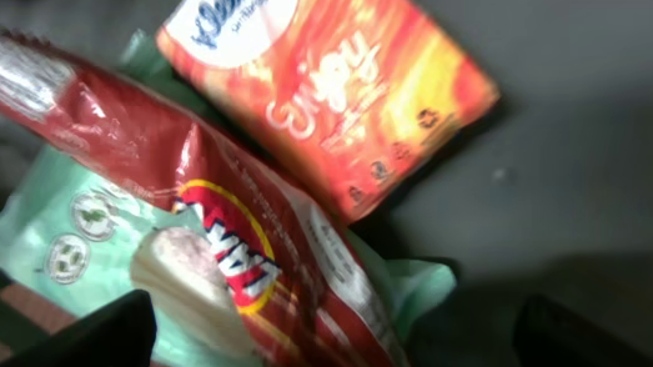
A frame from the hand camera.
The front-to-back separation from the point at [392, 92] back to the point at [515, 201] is 2.5 cm.
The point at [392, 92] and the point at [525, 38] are 4.8 cm apart.
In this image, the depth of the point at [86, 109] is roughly 7.3 cm.
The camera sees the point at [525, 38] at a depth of 11.6 cm.
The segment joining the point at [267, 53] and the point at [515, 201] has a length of 8.7 cm.
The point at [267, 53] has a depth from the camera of 10.0 cm.
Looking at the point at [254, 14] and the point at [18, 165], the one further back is the point at [18, 165].
